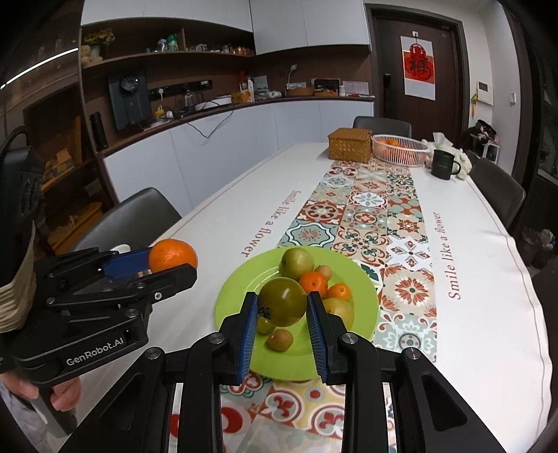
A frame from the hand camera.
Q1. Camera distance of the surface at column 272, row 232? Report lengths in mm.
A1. Approx. 436 millimetres.

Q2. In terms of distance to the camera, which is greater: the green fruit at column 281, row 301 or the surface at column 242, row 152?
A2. The surface at column 242, row 152.

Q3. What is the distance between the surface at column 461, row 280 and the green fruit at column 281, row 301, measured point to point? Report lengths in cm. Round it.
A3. Approx. 35 centimetres.

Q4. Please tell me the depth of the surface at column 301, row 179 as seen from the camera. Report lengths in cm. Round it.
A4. Approx. 64 centimetres.

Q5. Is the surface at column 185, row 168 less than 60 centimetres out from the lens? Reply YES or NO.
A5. NO.

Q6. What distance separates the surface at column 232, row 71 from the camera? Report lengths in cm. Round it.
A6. Approx. 161 centimetres.

